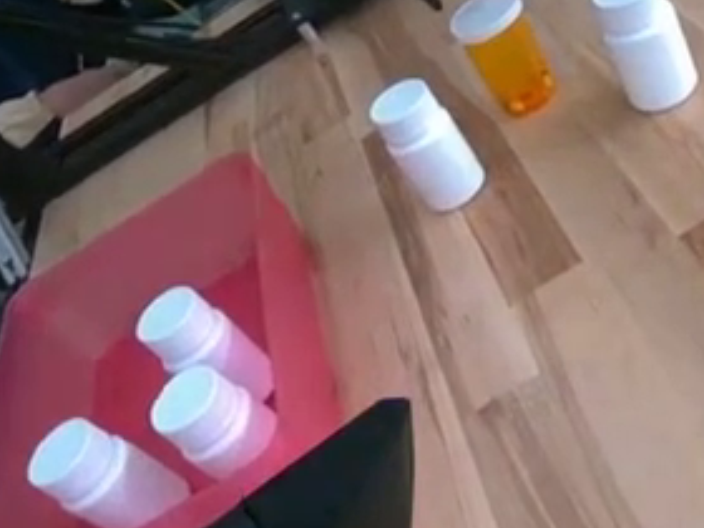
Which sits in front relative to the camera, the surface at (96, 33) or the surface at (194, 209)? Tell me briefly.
the surface at (194, 209)
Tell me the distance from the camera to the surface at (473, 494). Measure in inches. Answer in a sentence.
That's 13.6 inches.
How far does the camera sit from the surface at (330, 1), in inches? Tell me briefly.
Roughly 30.4 inches.
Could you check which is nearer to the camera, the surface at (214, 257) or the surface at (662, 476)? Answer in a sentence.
The surface at (662, 476) is in front.
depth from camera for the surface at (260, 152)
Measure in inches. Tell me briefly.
Looks like 26.6 inches.
